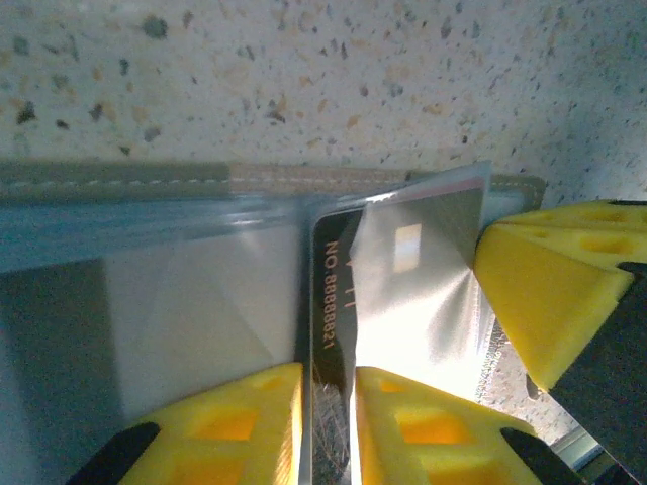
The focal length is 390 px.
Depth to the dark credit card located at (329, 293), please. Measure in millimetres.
87 millimetres
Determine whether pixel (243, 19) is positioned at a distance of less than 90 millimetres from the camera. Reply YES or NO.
YES
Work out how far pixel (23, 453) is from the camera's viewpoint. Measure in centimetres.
7 centimetres
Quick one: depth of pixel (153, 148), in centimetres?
7 centimetres
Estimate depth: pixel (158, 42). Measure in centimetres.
6 centimetres
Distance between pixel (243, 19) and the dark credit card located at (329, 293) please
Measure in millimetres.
56 millimetres
